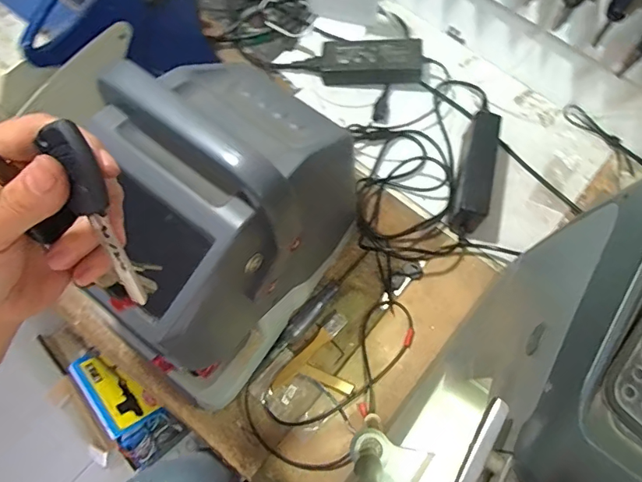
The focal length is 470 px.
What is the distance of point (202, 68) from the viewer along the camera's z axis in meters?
0.481

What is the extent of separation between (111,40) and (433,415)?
571 millimetres

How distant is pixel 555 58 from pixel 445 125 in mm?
194

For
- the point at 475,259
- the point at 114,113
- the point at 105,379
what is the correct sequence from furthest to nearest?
1. the point at 105,379
2. the point at 475,259
3. the point at 114,113

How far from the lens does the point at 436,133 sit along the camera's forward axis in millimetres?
750

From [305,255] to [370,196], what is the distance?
0.731 ft

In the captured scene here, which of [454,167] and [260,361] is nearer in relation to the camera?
[260,361]

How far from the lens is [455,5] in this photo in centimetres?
77.4

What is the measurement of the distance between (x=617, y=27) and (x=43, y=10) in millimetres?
681

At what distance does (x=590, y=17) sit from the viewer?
1.960 ft

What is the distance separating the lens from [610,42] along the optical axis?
1.969 ft

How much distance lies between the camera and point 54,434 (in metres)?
1.524

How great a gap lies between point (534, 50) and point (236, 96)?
0.508m

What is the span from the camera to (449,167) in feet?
2.365

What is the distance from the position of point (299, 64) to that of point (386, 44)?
5.82 inches

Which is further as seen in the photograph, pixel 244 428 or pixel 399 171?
pixel 399 171

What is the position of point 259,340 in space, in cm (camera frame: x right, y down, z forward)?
(-7.7, 12.4, 58.8)

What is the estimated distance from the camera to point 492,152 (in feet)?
2.180

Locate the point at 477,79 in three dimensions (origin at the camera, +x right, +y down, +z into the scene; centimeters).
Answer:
(26.8, -27.5, 78.3)

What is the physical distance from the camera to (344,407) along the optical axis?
1.966 feet

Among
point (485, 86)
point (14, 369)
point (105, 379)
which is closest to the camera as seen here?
point (485, 86)

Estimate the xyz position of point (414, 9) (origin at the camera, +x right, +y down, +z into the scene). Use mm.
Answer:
(173, -424, 847)

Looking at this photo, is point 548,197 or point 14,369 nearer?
point 548,197
